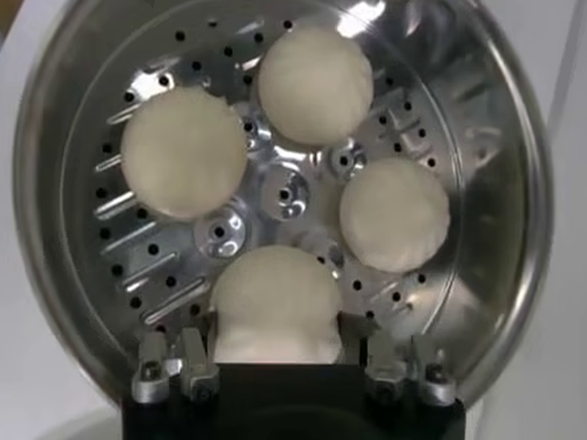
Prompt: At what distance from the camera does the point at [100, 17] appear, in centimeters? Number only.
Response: 21.7

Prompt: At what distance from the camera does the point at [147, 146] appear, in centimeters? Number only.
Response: 23.5

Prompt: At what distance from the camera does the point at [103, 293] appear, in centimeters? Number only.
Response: 24.7

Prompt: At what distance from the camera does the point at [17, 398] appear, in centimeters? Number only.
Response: 35.4

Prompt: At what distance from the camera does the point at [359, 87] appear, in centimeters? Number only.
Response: 27.5

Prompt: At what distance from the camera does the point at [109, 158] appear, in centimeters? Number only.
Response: 25.7

